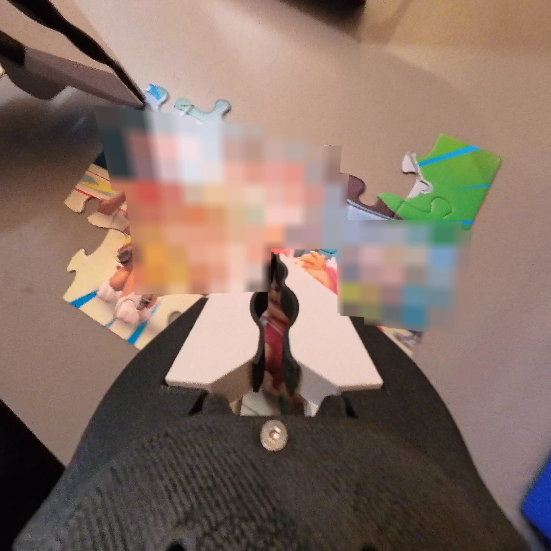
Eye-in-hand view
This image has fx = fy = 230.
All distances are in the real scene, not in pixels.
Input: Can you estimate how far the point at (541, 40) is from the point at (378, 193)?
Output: 17.3 centimetres
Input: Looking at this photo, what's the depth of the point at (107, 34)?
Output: 20.1 centimetres
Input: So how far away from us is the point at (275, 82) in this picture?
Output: 18.2 centimetres
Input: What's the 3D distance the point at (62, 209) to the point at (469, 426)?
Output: 30.8 centimetres
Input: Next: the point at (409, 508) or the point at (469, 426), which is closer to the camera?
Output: The point at (409, 508)
